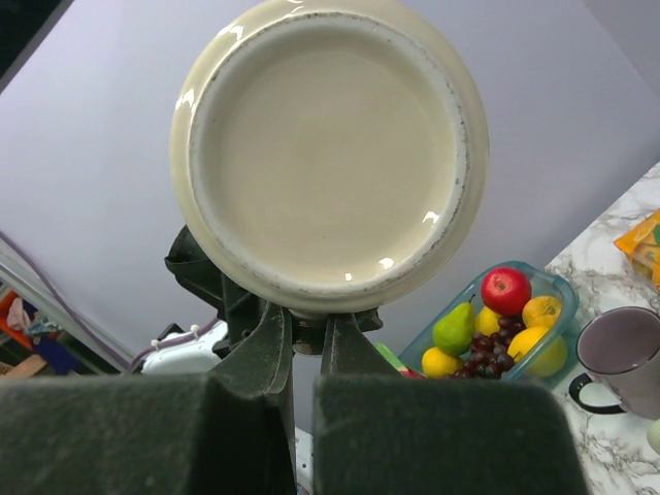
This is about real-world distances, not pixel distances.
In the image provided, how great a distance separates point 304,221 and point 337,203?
0.010 meters

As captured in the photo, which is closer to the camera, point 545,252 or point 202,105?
point 202,105

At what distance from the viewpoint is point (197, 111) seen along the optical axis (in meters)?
0.099

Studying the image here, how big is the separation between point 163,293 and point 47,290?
0.208 meters

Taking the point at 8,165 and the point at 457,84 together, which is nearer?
the point at 457,84

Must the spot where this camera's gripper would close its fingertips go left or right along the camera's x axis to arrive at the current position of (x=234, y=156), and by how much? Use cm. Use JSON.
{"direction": "left", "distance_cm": 2.0}

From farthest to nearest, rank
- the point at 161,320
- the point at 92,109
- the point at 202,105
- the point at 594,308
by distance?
the point at 161,320
the point at 92,109
the point at 594,308
the point at 202,105

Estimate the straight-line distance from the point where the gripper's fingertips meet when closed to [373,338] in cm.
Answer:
68.4

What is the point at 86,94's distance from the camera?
684 millimetres

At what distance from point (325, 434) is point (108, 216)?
0.813 m

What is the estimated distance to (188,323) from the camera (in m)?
0.775

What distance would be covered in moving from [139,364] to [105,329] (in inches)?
13.51

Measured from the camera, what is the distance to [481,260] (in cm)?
78.0

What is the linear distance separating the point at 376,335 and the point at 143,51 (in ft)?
2.169

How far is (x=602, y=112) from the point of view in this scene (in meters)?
0.725

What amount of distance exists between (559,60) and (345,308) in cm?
79.0

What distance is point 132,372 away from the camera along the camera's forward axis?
1.633 ft

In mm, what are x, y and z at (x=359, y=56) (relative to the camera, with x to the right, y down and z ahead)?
(7, -48, 101)

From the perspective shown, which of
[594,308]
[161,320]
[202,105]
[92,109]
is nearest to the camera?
[202,105]

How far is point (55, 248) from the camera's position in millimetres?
741

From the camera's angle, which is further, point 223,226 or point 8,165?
point 8,165

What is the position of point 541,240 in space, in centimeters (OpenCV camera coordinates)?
(40.3, -1.7, 77.5)

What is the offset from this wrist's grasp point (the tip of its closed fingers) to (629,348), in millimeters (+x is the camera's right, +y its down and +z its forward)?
(351, 95, 316)

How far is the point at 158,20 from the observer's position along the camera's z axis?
2.174 feet

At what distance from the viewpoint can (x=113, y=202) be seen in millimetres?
727

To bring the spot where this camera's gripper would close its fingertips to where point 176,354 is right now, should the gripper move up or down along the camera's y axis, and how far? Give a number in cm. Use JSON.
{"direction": "down", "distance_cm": 9.7}

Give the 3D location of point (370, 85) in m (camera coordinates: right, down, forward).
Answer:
(0.010, -0.042, 0.103)
